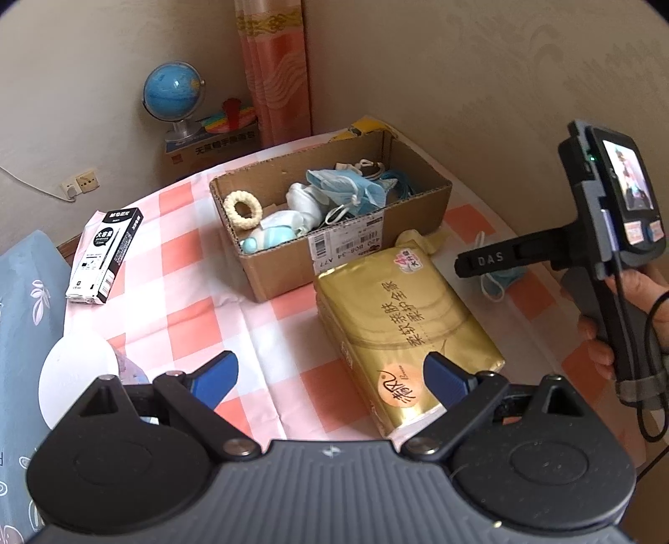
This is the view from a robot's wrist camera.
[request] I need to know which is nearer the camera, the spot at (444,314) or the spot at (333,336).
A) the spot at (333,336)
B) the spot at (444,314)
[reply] B) the spot at (444,314)
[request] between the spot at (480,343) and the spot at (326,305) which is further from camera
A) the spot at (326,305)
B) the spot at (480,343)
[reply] A) the spot at (326,305)
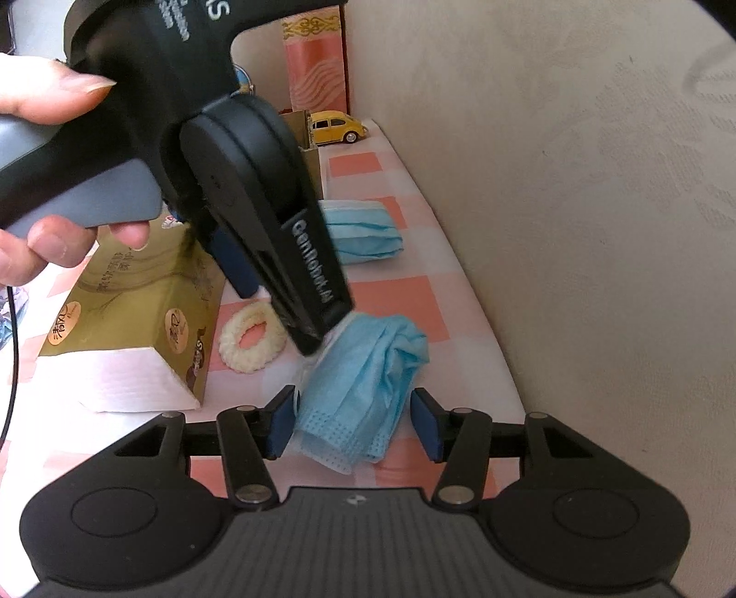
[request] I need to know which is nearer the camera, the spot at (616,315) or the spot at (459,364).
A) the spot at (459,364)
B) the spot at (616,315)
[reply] B) the spot at (616,315)
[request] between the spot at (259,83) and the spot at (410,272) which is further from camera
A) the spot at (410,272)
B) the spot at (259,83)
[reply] B) the spot at (259,83)
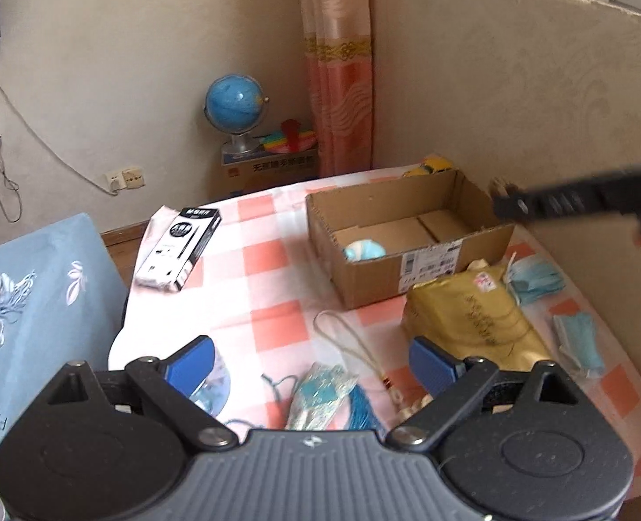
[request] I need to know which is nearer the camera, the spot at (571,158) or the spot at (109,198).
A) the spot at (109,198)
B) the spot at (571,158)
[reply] B) the spot at (571,158)
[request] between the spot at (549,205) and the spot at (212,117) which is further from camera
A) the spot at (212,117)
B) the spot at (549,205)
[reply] A) the spot at (212,117)
